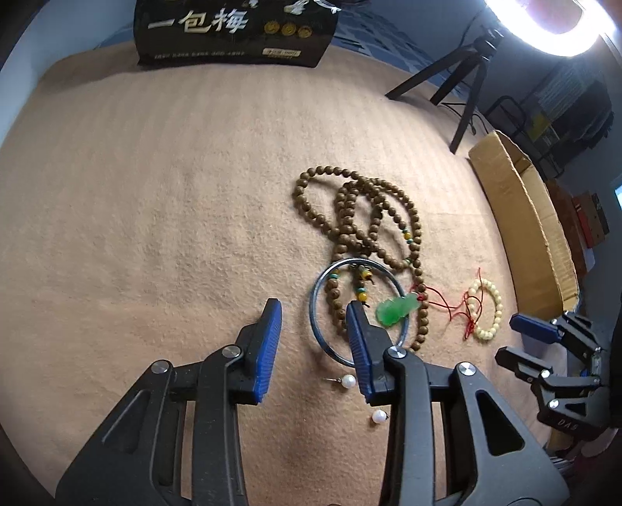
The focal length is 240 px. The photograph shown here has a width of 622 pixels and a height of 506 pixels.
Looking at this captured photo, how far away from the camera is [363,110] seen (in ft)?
0.768

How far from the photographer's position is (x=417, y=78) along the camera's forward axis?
0.247 metres

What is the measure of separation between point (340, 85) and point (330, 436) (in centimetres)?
33.9

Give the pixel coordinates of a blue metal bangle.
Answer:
[311,319]

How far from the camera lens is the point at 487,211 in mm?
242

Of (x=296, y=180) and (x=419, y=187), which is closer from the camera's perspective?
(x=296, y=180)

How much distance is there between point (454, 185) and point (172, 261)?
0.280 m

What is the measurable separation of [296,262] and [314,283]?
17mm

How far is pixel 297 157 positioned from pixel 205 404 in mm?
169

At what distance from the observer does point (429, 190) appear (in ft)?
0.698

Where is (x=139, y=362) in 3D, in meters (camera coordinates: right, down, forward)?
(-0.093, 0.063, 0.092)

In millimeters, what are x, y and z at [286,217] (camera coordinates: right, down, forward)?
(-16, -18, 153)

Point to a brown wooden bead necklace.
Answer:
(362, 218)

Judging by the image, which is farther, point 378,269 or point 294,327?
point 378,269

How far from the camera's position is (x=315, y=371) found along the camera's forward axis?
0.121 m

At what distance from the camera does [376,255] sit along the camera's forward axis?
0.163 m

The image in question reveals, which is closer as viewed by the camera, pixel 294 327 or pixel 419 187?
pixel 294 327

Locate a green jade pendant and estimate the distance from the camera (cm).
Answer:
[397,310], 14.7 cm

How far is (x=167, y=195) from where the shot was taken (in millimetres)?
133

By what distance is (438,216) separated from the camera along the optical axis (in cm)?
20.2
